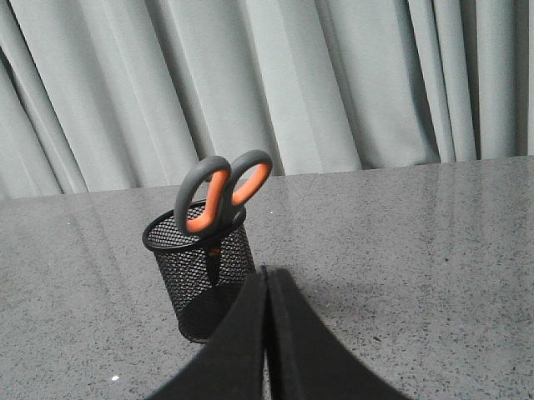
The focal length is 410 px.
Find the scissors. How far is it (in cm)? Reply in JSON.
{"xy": [225, 202], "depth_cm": 29.6}
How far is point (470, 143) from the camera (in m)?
0.60
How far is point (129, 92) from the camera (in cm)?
75.5
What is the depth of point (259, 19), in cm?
60.7
